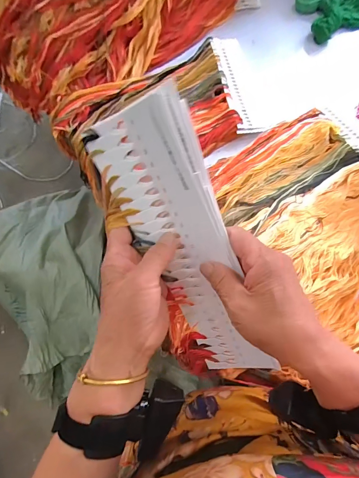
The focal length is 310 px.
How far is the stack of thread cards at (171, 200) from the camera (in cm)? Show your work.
Endpoints: (127, 105), (265, 368)
Real size ≈ 27.4 cm
Size in the image = √((265 - 127)² + (368 - 105)²) = 297 px
Distance from the camera = focal length × real size / size in the image = 310 × 27.4 / 297 = 28.6 cm
